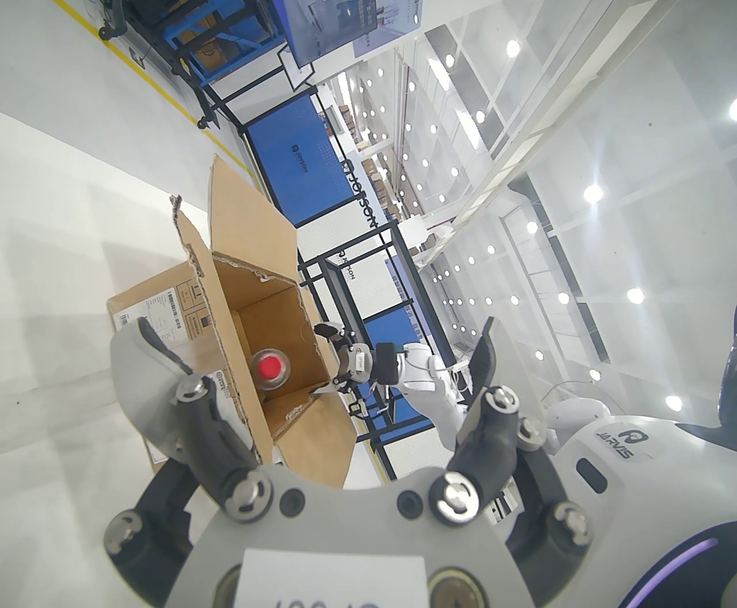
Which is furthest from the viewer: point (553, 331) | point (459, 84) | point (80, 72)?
point (553, 331)

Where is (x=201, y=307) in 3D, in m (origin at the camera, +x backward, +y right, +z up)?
(-0.308, -0.170, 0.002)

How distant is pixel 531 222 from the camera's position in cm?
471.9

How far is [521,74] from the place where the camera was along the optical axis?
143.94 inches

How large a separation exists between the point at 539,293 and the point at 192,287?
236.03 inches

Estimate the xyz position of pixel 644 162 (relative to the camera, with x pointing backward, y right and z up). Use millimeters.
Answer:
(-3112, 3651, 1835)

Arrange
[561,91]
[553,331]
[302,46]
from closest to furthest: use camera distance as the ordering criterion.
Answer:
[302,46]
[561,91]
[553,331]

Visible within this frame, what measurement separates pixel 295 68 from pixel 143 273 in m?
3.14

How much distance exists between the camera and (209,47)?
7.968ft

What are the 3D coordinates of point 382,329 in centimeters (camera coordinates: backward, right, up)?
(-334.5, 36.7, -24.2)

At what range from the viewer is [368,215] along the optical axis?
3334mm

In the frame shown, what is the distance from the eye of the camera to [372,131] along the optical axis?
17.699ft

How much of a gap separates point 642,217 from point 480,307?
313.9cm

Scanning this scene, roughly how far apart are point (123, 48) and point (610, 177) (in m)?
5.46

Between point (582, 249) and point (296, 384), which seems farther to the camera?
point (582, 249)

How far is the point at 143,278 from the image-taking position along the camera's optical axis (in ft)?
1.34

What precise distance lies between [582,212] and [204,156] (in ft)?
16.86

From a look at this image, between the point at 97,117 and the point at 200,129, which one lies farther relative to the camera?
the point at 200,129

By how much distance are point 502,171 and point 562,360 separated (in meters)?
3.62

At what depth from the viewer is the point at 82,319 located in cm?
30.2

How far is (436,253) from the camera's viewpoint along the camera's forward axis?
239.31 inches

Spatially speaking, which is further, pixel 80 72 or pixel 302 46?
pixel 302 46

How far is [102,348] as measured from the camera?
0.31 meters
